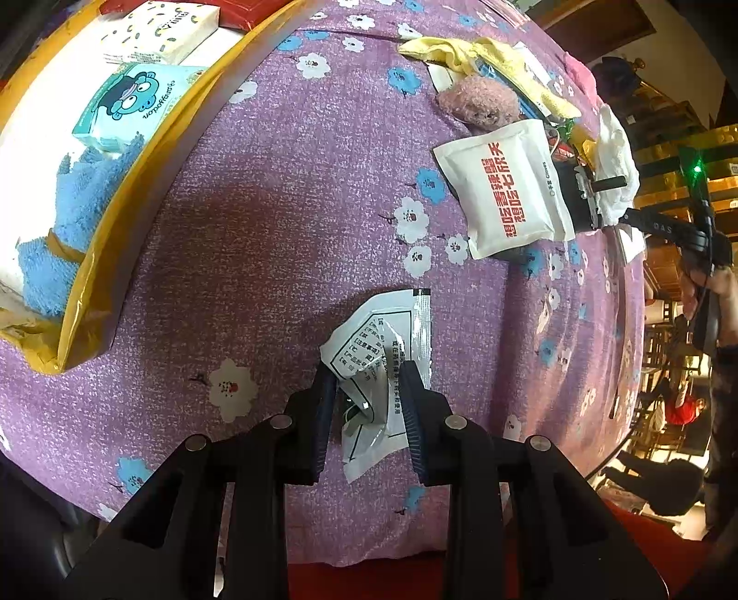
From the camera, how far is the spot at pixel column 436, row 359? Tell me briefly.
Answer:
From the lens, the spot at pixel column 436, row 359 is about 15.2cm away.
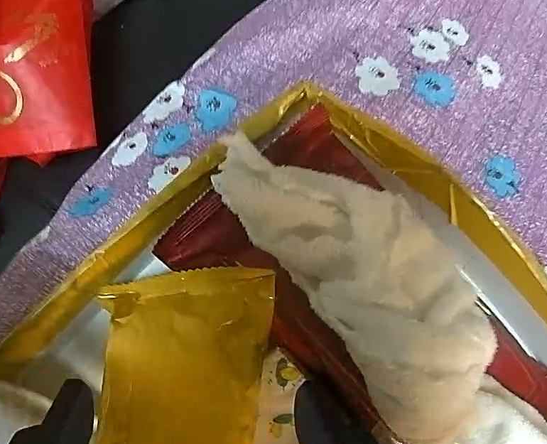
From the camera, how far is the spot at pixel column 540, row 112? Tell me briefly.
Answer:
From the lens, the spot at pixel column 540, row 112 is about 20.3cm away.
